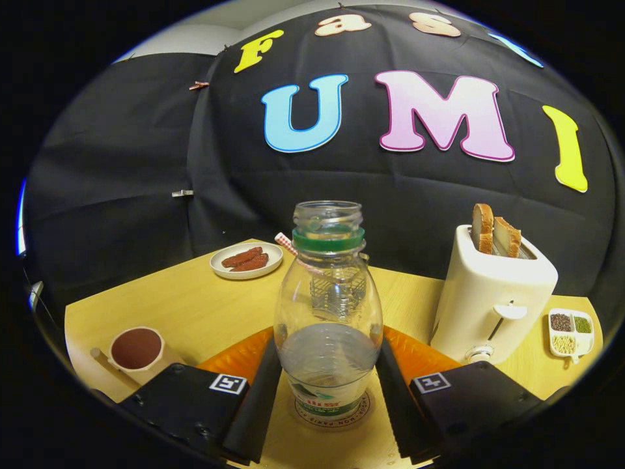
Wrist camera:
What's the depth of the bottle seen at x=328, y=313 in this frame (m)? Leave out the unit. -> 0.086
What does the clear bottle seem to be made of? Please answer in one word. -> Plastic
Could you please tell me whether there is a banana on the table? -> No, there isn't.
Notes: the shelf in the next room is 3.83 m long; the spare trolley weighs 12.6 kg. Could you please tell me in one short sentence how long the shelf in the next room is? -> The shelf in the next room is 3.83 m long.
Judging from the image, how far is the wooden tabletop seen at x=202, y=305 from the bottle seen at x=328, y=313 (m)? Leave out the unit. -> 0.388
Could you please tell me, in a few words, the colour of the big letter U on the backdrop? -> Light blue
